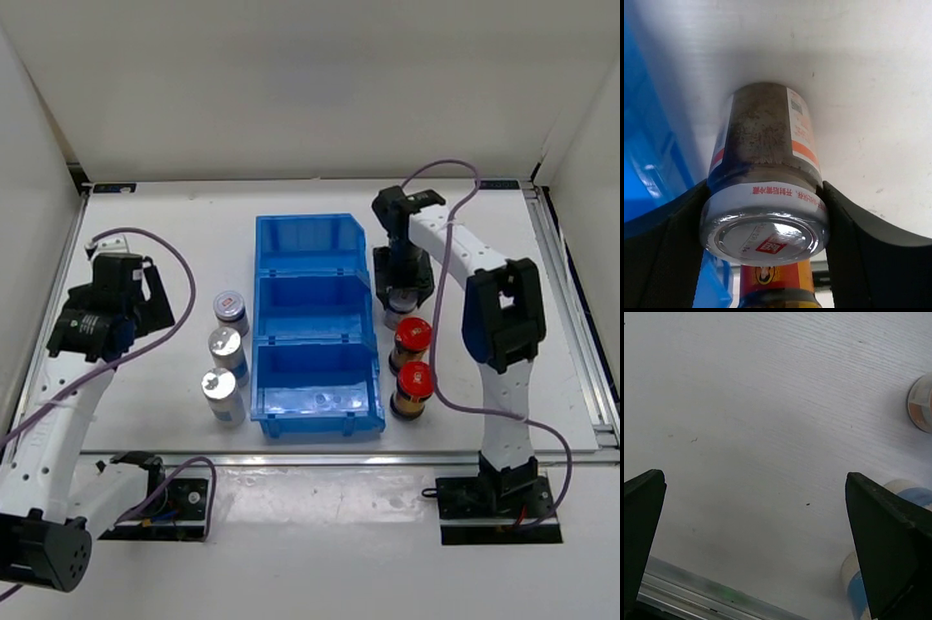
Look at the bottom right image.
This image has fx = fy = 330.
> Where does the metal rail at (713, 593) sit laterally compared with the fingertips (cm)? Number only. Positive means right.
-5.3
> What's the remaining forward stroke to the metal rail at (713, 593) (cm)? Number only.
1.8
